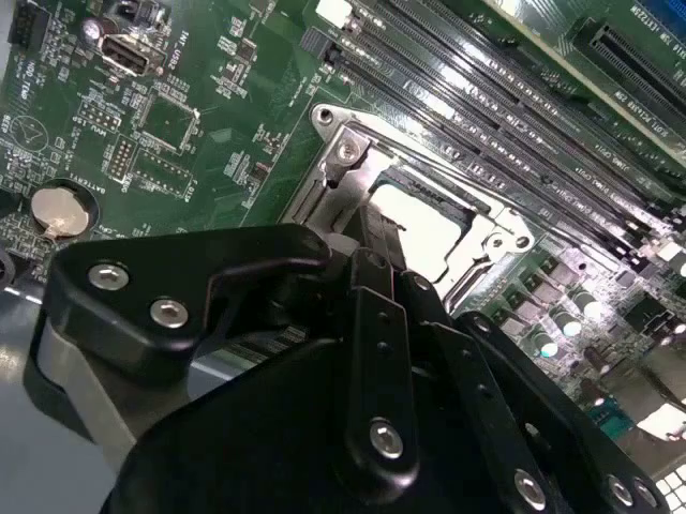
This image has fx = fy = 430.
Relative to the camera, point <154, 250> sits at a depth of 8.2 centimetres.
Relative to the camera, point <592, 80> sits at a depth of 14.6 centimetres.
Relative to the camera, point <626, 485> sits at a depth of 7.8 centimetres.
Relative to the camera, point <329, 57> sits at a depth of 13.9 centimetres.
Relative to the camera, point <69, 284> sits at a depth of 6.6 centimetres.
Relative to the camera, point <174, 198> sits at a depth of 16.1 centimetres.
